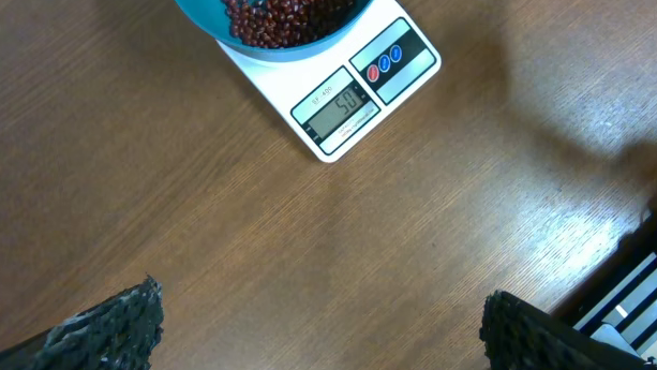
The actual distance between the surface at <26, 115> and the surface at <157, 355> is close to 267 mm.
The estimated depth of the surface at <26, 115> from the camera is 339 mm.
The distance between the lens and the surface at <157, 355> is 327 mm.
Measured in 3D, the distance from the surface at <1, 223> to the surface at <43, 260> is 54 mm.
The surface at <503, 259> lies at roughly 337 mm from the camera.
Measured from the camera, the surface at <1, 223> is 333 mm away.
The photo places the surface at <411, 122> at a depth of 343 mm.
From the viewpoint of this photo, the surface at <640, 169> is 344 mm away.
